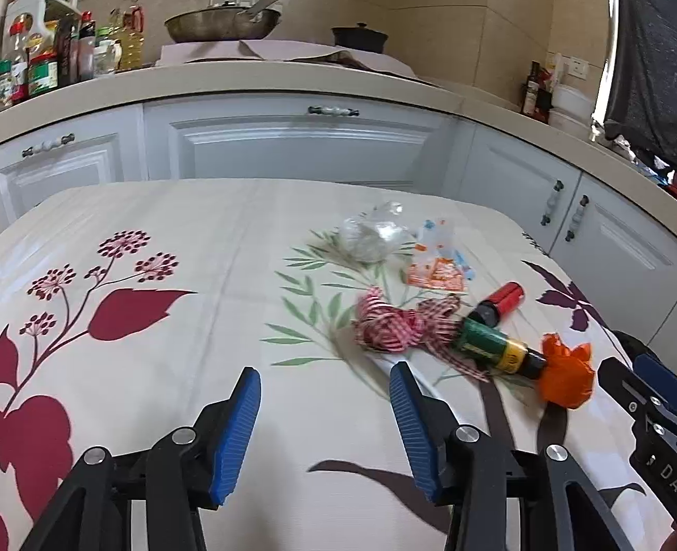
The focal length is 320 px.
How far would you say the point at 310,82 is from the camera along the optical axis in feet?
1.849

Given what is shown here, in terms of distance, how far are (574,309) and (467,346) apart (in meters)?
0.187

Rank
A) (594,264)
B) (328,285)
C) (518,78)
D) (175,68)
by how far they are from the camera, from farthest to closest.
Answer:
(518,78) → (594,264) → (175,68) → (328,285)

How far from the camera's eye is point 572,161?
535 mm

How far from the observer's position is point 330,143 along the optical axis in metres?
0.687

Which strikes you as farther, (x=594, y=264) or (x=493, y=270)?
(x=594, y=264)

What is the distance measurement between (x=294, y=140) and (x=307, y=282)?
1.645ft

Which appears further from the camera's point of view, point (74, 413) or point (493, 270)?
point (493, 270)

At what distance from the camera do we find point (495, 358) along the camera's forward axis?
18.8 centimetres

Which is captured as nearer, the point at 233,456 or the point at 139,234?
the point at 233,456

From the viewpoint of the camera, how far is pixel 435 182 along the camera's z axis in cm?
90.8

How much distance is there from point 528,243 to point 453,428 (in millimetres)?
396

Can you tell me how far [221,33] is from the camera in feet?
1.874

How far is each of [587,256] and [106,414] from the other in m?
0.831

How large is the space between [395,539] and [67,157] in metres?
0.699

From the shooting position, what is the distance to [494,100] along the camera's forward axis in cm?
87.7

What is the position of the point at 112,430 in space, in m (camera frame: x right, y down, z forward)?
(-0.118, 0.079, 0.120)

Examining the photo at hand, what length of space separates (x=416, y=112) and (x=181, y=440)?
849mm

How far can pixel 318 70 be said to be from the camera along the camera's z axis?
0.553 m

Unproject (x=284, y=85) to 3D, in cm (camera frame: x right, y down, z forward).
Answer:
(-10.2, -37.8, 54.4)

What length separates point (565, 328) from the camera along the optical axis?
9.57 inches

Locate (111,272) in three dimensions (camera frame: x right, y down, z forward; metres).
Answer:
(-0.195, -0.006, 0.223)

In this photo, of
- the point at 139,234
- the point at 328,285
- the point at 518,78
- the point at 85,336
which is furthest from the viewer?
the point at 518,78
